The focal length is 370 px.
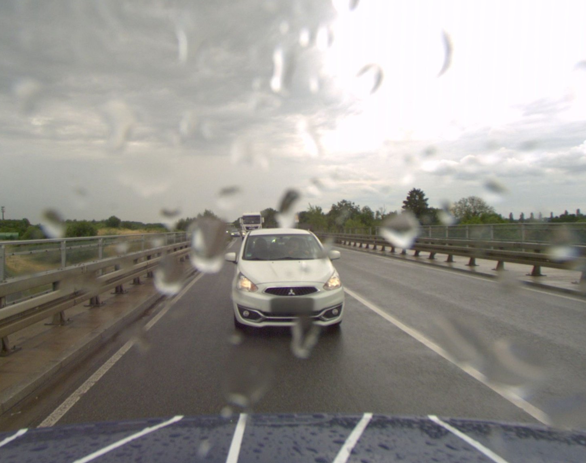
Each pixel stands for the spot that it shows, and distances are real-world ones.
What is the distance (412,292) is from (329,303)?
168 inches

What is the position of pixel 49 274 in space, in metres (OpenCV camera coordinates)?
(-4.83, 0.85, 6.69)

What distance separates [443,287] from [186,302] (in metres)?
6.43

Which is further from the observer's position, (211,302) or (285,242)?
(211,302)

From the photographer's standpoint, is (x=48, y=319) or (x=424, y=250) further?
(x=424, y=250)

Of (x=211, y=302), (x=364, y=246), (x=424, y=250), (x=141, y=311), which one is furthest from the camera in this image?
(x=364, y=246)

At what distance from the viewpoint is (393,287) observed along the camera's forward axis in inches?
391

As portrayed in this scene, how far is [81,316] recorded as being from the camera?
617 cm

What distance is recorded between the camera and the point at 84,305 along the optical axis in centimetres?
544

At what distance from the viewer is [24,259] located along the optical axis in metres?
5.82

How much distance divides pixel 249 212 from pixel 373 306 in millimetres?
40103

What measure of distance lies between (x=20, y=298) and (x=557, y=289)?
10.3 m

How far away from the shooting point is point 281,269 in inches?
236

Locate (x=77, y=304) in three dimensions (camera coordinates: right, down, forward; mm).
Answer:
(-3366, 1142, 5317)

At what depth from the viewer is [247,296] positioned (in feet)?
17.1

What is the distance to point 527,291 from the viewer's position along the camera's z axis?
9035mm

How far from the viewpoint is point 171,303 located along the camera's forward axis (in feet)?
26.5

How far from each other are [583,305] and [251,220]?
133 feet

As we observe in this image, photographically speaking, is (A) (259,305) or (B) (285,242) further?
(B) (285,242)

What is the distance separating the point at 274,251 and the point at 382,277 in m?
4.87

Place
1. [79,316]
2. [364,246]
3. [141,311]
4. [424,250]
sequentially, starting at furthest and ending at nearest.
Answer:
[364,246]
[424,250]
[141,311]
[79,316]

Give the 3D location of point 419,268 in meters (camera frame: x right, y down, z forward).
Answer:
(4.43, 1.32, 14.04)

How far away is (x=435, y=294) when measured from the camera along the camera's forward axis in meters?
9.00
